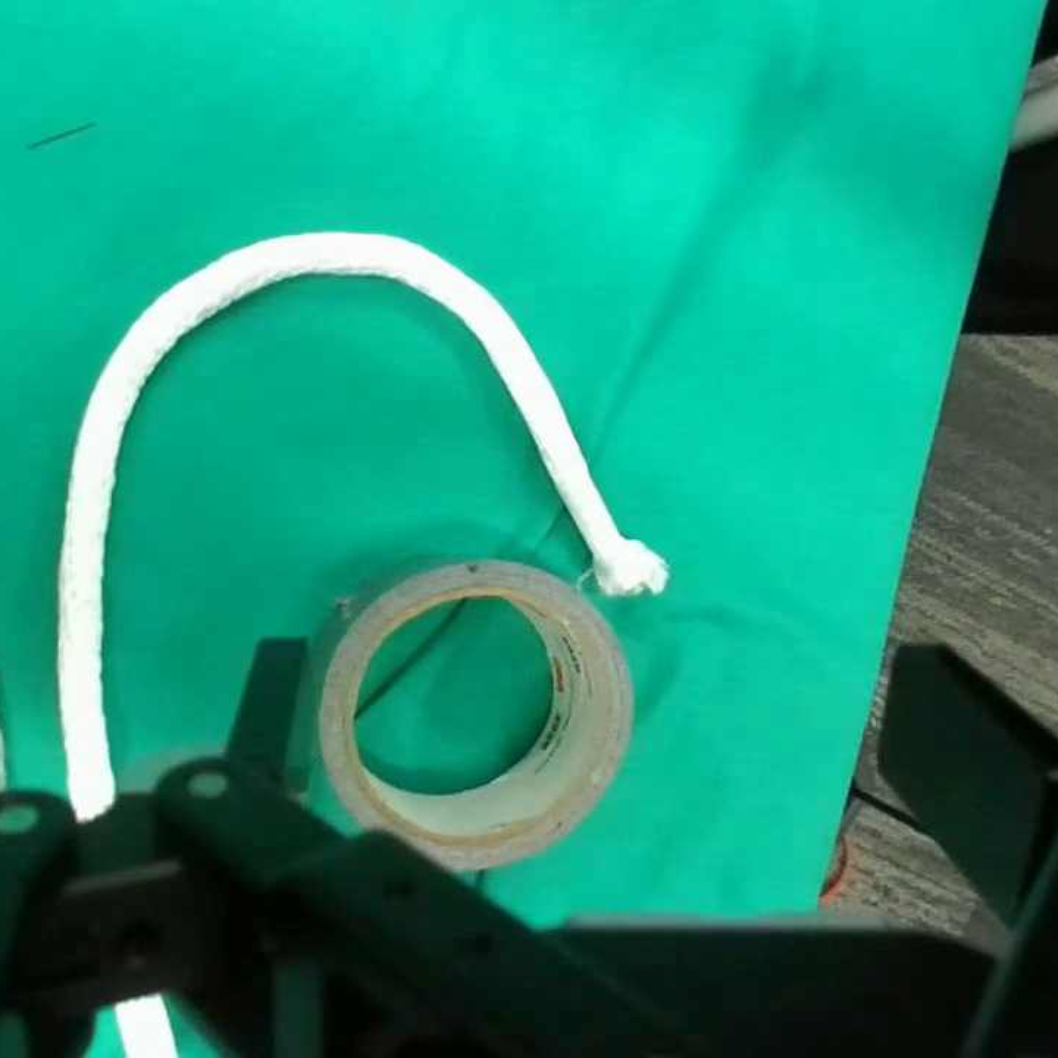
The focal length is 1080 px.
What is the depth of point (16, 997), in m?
0.09
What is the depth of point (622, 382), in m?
0.38
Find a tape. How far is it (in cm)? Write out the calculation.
Location: (488, 825)
Opposite edges: (435, 569), (514, 859)
Span in the image = √((514 - 435)² + (859 - 569)²) = 301 px
Actual span ≈ 9.4 cm
Distance from the camera = focal length × actual span / span in the image = 1080 × 9.4 / 301 = 33.7 cm
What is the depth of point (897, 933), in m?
0.10
